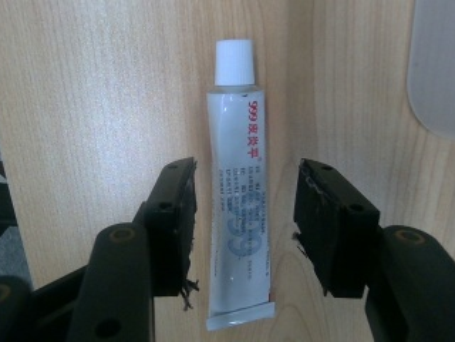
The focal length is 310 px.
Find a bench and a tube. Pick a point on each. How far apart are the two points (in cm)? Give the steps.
Bench: at (91, 86), depth: about 12.9 cm
Tube: at (239, 193), depth: about 12.4 cm
Difference across the image: about 7.6 cm
Depth difference = 12.9 - 12.4 = 0.5 cm
Straight-line distance = sqrt(difference across the image^2 + depth difference^2) = sqrt(7.6^2 + 0.5^2) = 7.6 cm
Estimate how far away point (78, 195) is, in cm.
14.1
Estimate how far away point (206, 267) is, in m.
0.152
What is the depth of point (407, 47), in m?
0.127
